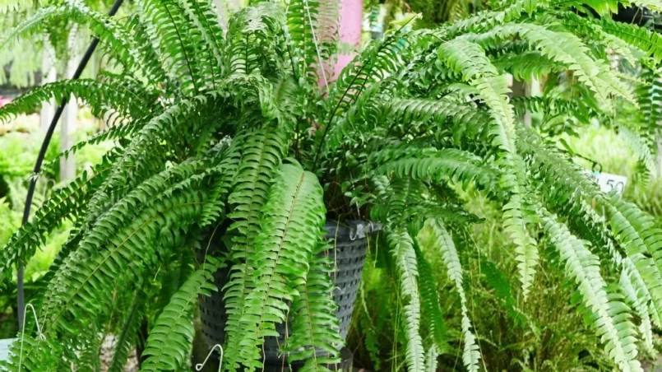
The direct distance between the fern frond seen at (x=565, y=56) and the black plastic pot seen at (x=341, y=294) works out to 0.51 m.
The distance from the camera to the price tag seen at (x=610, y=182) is 1.96 m.
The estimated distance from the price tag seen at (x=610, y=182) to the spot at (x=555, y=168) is 0.70 m.
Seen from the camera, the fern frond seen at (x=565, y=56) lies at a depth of 1.22 m.
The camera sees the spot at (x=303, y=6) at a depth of 1.46 m.
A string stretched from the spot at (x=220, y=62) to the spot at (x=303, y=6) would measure 0.16 m.
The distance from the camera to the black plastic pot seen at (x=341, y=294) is 1.46 m.
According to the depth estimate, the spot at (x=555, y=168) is 1.32 m from the camera.
